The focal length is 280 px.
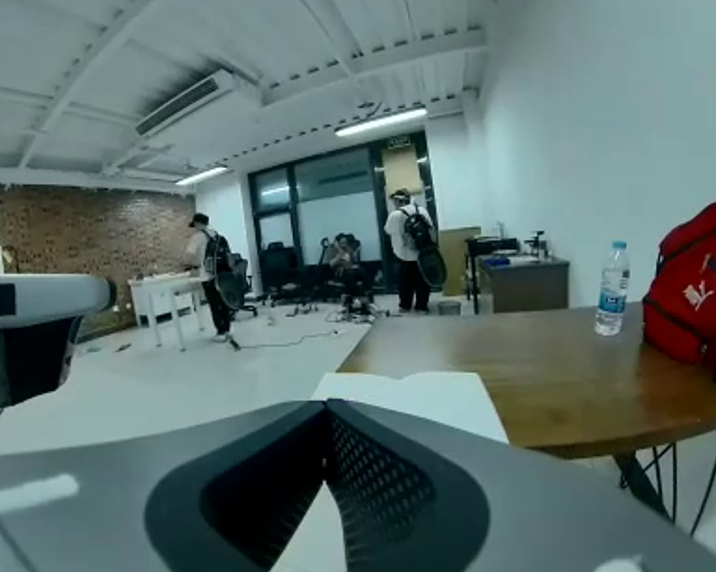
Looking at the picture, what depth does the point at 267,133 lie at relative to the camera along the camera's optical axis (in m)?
3.794

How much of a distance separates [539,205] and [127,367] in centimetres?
392.7

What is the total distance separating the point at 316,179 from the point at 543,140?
3.715m

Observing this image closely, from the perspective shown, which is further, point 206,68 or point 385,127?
point 385,127

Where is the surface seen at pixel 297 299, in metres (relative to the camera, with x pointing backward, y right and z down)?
(-4.701, -1.023, 0.227)

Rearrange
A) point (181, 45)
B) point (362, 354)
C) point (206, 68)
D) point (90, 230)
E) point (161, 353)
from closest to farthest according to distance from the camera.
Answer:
point (362, 354) → point (181, 45) → point (206, 68) → point (161, 353) → point (90, 230)

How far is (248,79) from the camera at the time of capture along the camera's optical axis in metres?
2.371

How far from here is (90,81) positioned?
1548 millimetres

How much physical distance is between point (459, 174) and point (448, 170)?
166 millimetres

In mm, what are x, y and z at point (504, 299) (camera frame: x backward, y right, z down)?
(-1617, 878, 85)

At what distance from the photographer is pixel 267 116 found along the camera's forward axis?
325.6cm

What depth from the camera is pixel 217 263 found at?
2.849 metres

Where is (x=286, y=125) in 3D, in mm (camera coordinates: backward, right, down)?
(-3673, -1025, -2356)

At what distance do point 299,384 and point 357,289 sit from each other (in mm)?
2245

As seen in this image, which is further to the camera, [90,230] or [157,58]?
[90,230]

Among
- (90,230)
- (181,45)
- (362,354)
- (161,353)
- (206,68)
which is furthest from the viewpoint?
(90,230)

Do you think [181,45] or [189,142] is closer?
[181,45]

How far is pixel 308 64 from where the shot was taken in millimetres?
2380

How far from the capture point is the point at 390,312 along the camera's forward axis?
11.291ft

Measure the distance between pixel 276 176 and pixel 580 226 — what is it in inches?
181.39

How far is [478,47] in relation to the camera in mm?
2036

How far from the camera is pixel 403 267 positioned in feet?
10.473

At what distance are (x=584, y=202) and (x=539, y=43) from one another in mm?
952
